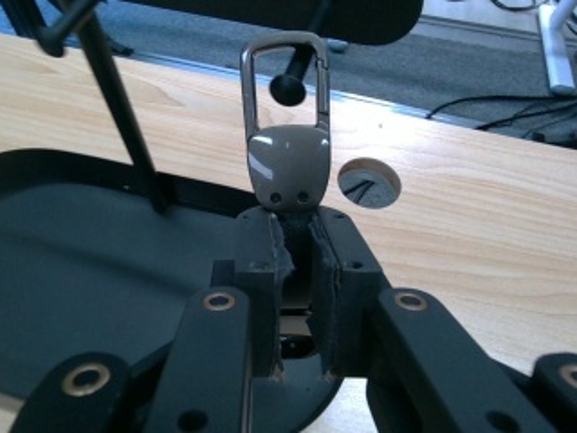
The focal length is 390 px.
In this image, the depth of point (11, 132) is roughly 31.6 centimetres.
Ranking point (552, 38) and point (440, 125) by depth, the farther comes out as point (552, 38).
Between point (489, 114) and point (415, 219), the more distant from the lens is point (489, 114).
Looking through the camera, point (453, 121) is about 135.5 centimetres away.
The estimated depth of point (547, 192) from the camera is 32.5 centimetres.
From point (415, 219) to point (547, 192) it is 11.4 centimetres.
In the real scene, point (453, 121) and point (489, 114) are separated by 13.8 centimetres, point to point.
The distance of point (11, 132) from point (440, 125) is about 37.4 centimetres.
